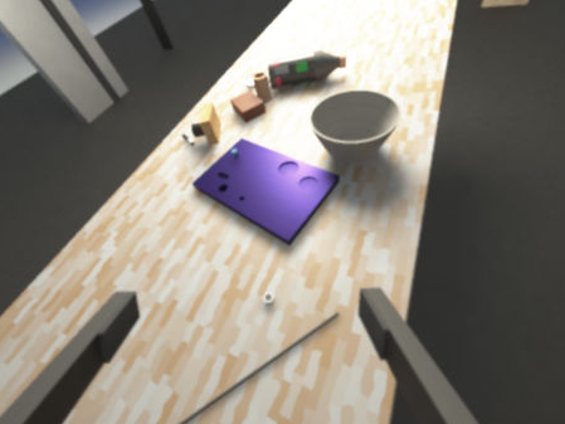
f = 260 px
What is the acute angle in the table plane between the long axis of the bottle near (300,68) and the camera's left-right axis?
0 degrees
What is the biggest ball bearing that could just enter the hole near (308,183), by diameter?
29mm
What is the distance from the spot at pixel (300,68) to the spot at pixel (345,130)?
198mm
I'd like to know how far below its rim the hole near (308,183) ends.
5mm
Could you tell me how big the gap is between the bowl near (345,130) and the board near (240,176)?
28mm
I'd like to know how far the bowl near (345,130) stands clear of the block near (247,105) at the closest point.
154mm
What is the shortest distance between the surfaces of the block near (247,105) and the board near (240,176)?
64mm
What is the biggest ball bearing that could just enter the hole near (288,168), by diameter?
35mm
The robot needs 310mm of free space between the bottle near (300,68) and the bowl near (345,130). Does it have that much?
no
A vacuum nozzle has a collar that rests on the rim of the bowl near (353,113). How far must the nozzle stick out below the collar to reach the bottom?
66mm
